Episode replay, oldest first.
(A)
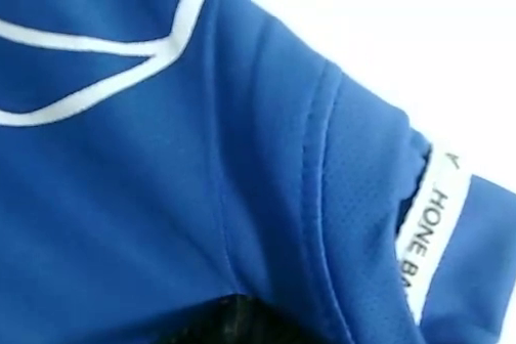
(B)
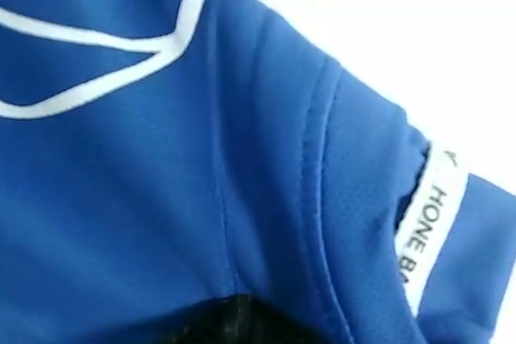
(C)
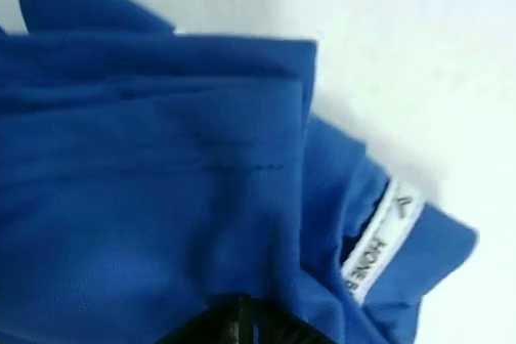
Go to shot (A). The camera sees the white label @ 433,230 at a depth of 113 mm.
